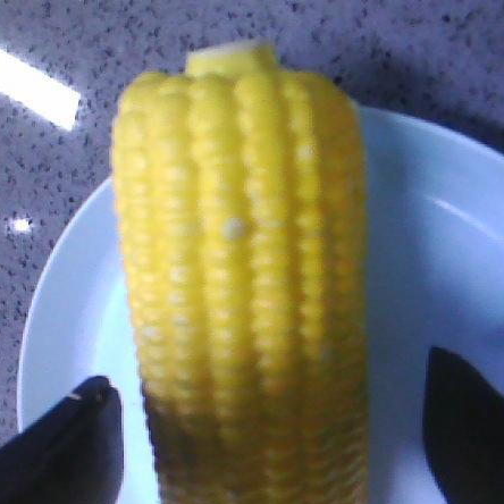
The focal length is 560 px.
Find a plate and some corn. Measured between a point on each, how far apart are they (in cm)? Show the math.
Plate: at (489, 269), depth ~ 13.3 cm
Corn: at (240, 161), depth ~ 9.4 cm
Difference in the image plane ~ 6.0 cm
Depth difference = 13.3 - 9.4 = 3.9 cm
Total distance = sqrt(difference in the image plane**2 + depth difference**2) = sqrt(6.0**2 + 3.9**2) = 7.2 cm
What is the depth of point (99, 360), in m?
0.18
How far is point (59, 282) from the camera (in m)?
0.17
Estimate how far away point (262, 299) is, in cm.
10.1
